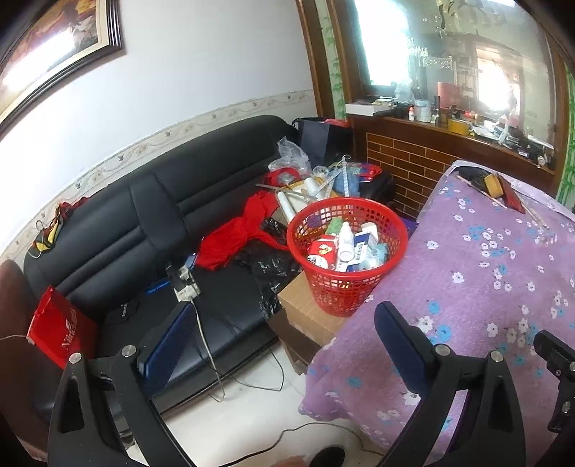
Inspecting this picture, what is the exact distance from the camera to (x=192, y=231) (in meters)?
0.978

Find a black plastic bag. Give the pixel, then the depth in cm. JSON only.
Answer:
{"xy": [266, 259], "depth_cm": 82.7}

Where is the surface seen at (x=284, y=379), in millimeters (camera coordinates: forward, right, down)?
(841, -8, 620)

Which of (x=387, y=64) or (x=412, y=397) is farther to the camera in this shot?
(x=387, y=64)

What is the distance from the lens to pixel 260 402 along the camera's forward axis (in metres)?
0.769

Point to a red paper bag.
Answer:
(58, 327)

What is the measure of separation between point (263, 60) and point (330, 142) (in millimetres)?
802

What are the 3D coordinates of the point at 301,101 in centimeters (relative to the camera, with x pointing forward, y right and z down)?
(143.7, 11.5, -105.1)

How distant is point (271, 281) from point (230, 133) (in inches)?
32.46

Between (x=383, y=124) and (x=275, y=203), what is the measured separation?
72.6 cm

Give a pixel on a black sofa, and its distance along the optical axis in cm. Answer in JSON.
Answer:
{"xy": [144, 223], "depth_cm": 85.2}

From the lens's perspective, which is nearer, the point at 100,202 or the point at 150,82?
the point at 100,202

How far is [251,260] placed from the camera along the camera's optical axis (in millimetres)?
833

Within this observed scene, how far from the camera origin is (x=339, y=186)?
1.032 meters

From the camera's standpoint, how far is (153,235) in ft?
2.889

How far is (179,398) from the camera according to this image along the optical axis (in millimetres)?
627

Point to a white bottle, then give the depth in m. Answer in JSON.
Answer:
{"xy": [346, 240], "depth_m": 0.391}

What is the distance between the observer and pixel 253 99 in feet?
4.008

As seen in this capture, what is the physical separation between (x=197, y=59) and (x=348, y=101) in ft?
3.085

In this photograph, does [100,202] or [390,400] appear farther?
[100,202]

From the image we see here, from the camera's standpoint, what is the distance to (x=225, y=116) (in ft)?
3.793

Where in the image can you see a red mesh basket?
(347, 259)
